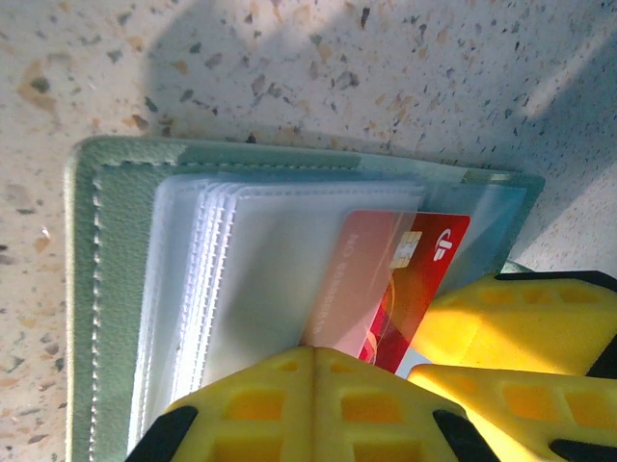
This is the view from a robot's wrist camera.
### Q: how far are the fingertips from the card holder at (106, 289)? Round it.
5 centimeters

